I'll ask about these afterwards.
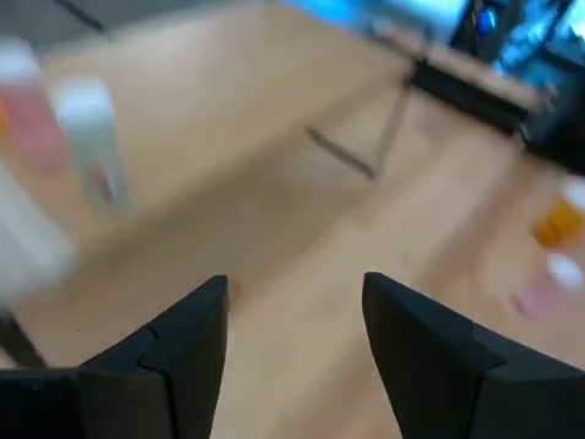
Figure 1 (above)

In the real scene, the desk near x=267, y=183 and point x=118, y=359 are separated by 40.6 centimetres, point to point.
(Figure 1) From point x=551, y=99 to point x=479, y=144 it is 15.6 centimetres.
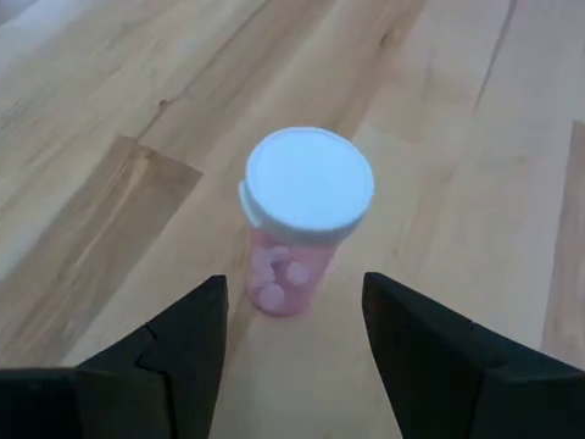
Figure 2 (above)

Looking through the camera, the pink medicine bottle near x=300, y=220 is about 7.7 centimetres away.
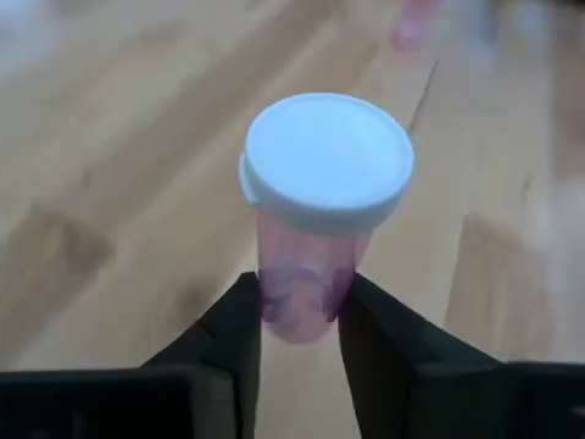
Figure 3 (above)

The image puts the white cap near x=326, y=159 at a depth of 6.6 centimetres.
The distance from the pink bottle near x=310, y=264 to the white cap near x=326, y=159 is 2.1 centimetres.
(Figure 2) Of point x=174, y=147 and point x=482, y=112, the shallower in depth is point x=174, y=147.
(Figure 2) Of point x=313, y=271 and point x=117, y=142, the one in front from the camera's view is point x=313, y=271.
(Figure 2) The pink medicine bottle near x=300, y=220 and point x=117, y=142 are 10.9 centimetres apart.
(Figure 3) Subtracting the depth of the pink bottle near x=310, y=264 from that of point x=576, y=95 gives 28.2 centimetres.
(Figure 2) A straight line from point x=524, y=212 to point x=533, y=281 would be 3.0 centimetres long.
